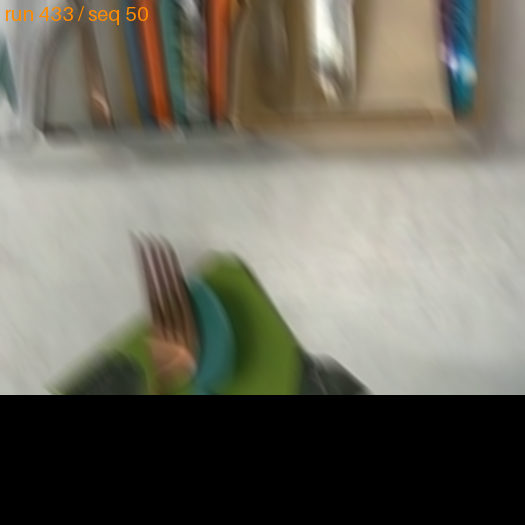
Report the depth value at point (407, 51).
Around 29.8 cm.

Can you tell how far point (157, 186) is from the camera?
Around 33.5 cm.

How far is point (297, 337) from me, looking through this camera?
Around 30.2 cm.

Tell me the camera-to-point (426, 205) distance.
Around 28.9 cm.

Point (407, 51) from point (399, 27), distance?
Around 1.0 cm.

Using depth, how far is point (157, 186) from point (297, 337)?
Around 9.3 cm.

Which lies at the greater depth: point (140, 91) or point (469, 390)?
Point (140, 91).

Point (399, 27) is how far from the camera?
Around 30.0 cm.

